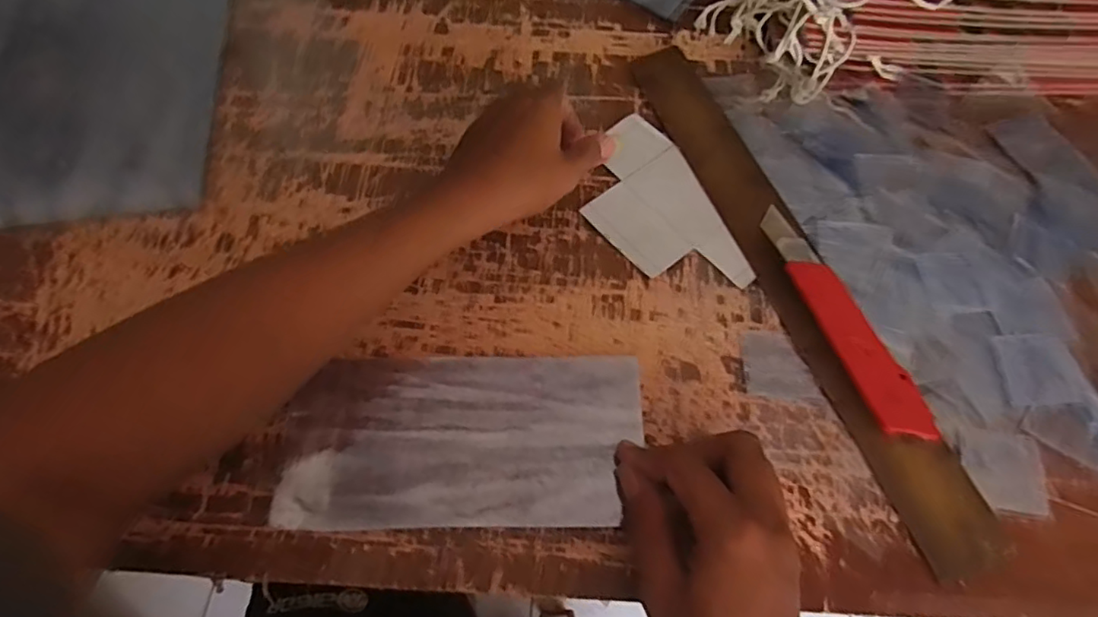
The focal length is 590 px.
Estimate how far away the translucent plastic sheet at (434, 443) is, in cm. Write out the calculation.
Edges: (284, 445), (644, 441)
True size across the view ≈ 22.4 cm
Apparent size = √((644 - 284)² + (445 - 441)²) = 360 px
Depth = focal length × true size / apparent size = 590 × 22.4 / 360 = 36.7 cm
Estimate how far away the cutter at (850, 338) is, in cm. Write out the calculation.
Edges: (774, 205), (923, 440)
True size across the view ≈ 18.5 cm
Apparent size = √((923 - 774)² + (440 - 205)²) = 278 px
Depth = focal length × true size / apparent size = 590 × 18.5 / 278 = 39.3 cm
